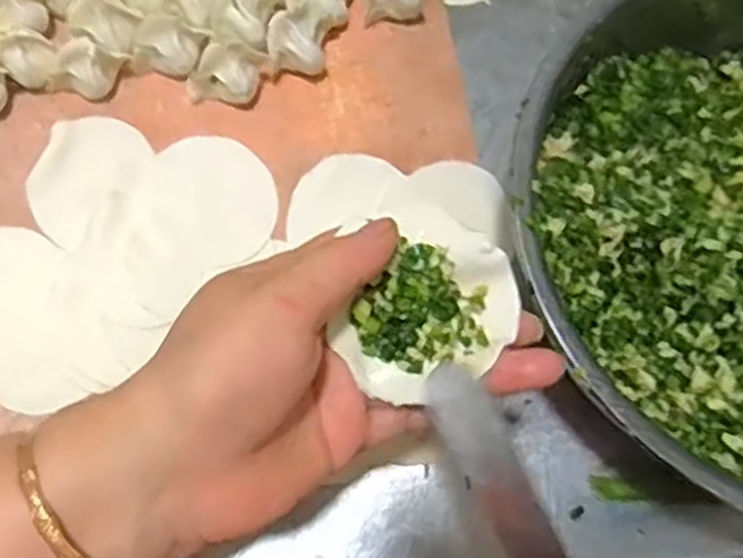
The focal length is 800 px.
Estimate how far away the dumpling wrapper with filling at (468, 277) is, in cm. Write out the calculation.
Edges: (480, 236), (384, 403)
Real size ≈ 7.2 cm
Size in the image = sqrt((480 - 384)^2 + (403 - 236)^2) = 193 px
Depth = focal length * real size / size in the image = 800 * 7.2 / 193 = 29.8 cm
